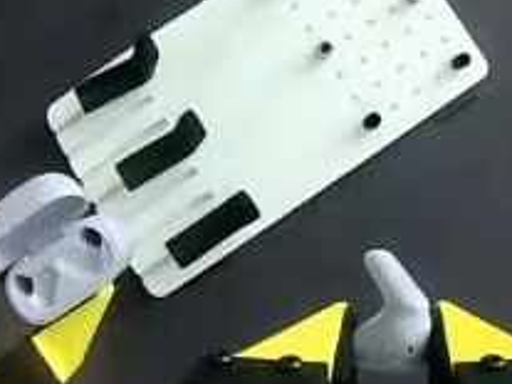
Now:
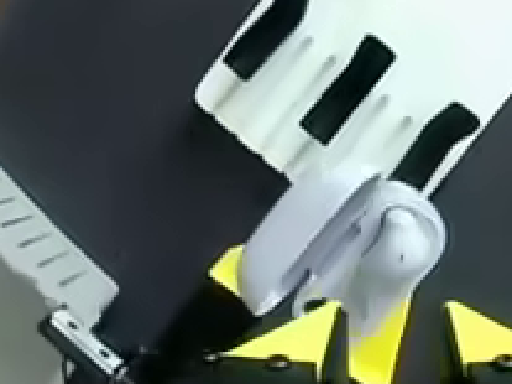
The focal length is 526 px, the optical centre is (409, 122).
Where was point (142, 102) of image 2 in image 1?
[6, 101]
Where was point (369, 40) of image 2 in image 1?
[189, 115]
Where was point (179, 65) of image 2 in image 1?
[44, 81]
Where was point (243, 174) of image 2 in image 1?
hidden
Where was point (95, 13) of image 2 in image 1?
out of view
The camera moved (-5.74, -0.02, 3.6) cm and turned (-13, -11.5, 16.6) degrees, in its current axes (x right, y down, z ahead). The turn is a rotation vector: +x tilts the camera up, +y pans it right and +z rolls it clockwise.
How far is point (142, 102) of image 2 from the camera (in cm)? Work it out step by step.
Match in image 1: (6, 101)
Lens distortion: too large to triangulate
Depth ≈ 32.4 cm
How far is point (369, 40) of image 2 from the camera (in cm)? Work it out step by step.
Match in image 1: (189, 115)
Lens distortion: too large to triangulate
Depth ≈ 28.6 cm
